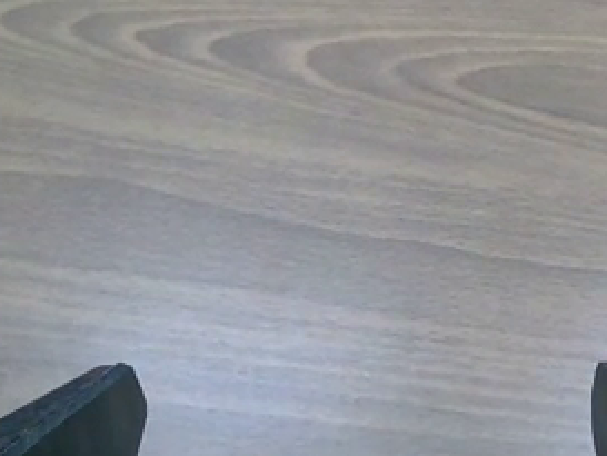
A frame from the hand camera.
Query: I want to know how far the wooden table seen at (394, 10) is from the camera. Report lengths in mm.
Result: Somewhere near 332 millimeters.
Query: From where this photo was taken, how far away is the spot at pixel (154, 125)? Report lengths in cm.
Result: It's roughly 32.2 centimeters from the lens.
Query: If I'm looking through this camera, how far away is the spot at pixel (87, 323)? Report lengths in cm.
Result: Roughly 30.3 centimeters from the viewpoint.
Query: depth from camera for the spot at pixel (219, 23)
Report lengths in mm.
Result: Maybe 333 millimeters.
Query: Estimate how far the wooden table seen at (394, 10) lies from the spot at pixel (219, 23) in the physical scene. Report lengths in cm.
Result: Estimated: 6.6 centimeters.
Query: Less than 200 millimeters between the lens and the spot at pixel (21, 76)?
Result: No
